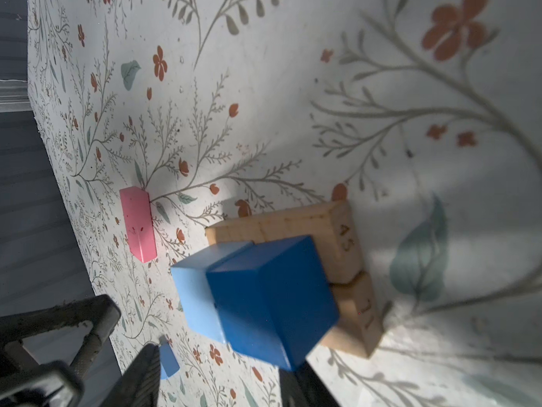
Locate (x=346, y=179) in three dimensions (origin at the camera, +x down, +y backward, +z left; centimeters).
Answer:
(-0.8, -10.1, -2.6)

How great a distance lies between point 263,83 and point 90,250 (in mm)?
458

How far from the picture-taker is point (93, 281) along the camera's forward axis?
1.560ft

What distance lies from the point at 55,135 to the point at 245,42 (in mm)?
445

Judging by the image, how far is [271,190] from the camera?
12.4cm

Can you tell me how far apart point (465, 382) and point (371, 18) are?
109 mm

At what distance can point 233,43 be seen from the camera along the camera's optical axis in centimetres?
11.6

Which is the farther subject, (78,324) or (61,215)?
(61,215)

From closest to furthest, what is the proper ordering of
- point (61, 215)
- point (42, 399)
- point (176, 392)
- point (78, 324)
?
point (42, 399) → point (78, 324) → point (176, 392) → point (61, 215)

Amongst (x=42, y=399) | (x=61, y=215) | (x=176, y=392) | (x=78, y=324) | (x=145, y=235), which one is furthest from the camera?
(x=61, y=215)

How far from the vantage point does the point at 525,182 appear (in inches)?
2.95

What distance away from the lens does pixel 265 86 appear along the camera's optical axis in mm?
112

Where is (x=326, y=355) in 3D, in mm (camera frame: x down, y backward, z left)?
(67, -128, -25)

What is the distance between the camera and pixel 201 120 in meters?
0.14

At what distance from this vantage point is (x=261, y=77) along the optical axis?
0.11m

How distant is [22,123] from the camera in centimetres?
50.0

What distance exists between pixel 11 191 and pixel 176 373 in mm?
534

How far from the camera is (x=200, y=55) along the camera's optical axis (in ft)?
0.42

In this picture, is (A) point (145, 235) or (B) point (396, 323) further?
(A) point (145, 235)

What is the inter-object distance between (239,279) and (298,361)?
0.091ft

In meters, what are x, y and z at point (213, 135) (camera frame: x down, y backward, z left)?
(-0.035, -0.139, 0.032)

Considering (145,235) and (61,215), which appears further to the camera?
(61,215)

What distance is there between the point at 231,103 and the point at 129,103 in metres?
0.12
